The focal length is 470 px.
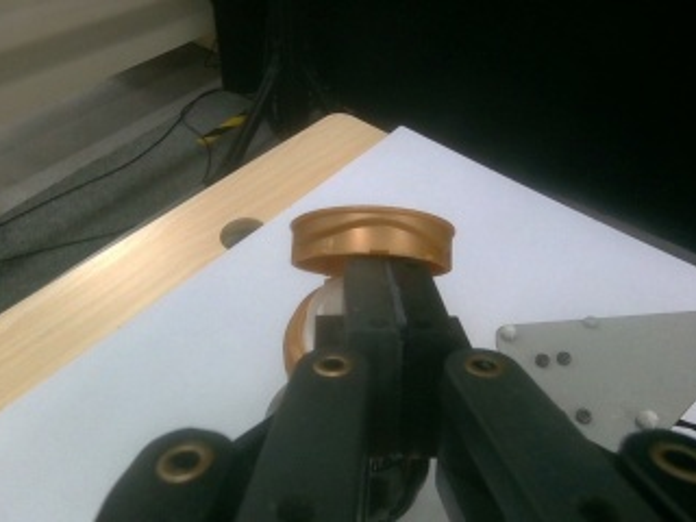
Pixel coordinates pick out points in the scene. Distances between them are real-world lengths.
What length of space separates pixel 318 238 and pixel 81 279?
0.385 m

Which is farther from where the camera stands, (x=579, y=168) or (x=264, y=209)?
(x=579, y=168)

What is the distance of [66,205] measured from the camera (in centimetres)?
140.9

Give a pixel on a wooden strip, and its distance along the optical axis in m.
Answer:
(94,305), 0.421 m

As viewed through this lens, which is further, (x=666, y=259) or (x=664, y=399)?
(x=666, y=259)

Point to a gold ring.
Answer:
(299,322)

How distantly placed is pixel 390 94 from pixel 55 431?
1095mm

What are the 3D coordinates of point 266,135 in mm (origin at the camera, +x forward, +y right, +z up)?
(1651, -287, 439)

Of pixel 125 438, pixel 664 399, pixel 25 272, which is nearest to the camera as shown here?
pixel 664 399

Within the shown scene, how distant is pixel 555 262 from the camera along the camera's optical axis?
1.526 feet

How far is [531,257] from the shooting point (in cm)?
46.7

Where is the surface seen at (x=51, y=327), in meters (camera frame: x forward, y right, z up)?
(0.402, -0.259, -0.058)

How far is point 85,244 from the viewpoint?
1323 millimetres

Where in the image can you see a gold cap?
(370, 242)

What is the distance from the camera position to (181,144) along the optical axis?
163.9cm

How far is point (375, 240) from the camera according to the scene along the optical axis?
5.07 inches

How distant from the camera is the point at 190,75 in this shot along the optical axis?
1937 millimetres

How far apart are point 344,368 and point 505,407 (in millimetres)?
24

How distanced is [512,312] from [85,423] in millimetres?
353

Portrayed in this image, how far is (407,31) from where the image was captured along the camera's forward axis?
3.540ft
